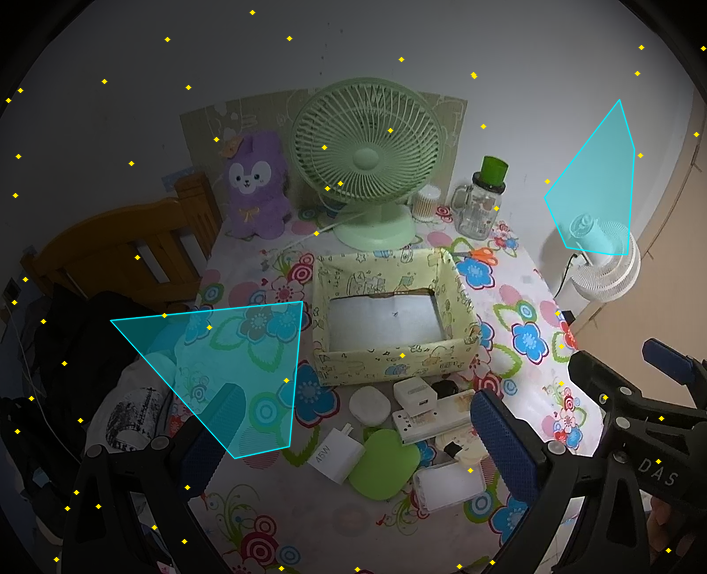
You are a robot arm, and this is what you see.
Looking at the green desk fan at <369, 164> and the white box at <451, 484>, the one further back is the green desk fan.
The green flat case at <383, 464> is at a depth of 292 millimetres.
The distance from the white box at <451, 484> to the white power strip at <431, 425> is 80 millimetres.
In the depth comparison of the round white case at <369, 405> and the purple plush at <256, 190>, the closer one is the round white case.
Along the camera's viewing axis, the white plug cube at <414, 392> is 318 millimetres out.
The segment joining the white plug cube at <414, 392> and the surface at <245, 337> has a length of 265 millimetres.
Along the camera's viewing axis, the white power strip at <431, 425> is 298 millimetres out.
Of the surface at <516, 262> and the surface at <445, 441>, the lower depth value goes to the surface at <445, 441>.
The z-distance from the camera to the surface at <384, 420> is 324 millimetres.
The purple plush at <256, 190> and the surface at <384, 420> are 450 millimetres apart.
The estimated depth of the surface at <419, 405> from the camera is 309 millimetres.
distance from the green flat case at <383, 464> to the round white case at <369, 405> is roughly 79 millimetres
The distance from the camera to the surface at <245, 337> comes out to 400 millimetres.
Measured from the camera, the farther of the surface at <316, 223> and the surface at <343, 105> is the surface at <316, 223>.
